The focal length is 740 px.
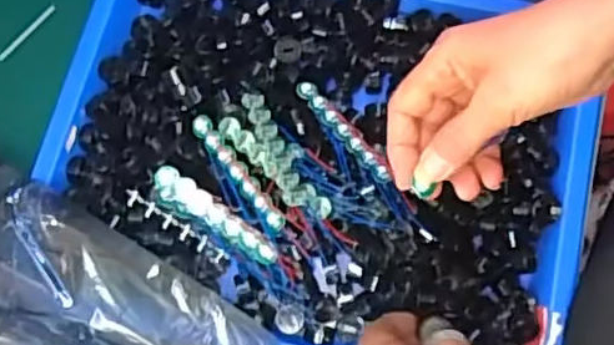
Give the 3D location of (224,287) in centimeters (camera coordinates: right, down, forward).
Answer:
(-5.8, 8.0, 52.9)

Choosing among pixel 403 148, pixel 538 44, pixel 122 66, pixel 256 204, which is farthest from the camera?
pixel 122 66

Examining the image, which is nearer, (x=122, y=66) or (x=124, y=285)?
(x=124, y=285)

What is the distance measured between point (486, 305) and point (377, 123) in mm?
152

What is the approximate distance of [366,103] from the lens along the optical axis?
0.563 meters

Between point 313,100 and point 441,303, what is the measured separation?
0.169 metres

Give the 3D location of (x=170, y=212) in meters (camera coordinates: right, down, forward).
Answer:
(-0.090, 0.026, 0.504)

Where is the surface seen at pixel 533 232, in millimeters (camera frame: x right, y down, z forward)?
(163, 43, 525)

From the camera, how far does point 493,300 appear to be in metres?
0.515

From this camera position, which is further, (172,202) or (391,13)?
(391,13)

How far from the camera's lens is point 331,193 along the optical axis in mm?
506

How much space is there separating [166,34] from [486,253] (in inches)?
11.26

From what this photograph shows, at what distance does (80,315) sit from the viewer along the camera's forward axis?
1.673ft

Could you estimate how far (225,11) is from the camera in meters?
0.574

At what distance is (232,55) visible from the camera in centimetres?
54.1

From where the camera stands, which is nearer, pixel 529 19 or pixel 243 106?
pixel 529 19

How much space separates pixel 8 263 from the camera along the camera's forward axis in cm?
51.0

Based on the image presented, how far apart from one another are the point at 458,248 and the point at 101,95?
284mm

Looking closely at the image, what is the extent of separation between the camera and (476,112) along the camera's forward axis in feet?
1.187

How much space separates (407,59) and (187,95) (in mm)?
162

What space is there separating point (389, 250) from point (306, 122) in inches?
4.39

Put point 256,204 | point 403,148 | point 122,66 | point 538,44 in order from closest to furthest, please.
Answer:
point 538,44 < point 403,148 < point 256,204 < point 122,66

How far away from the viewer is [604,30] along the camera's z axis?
33.5 cm
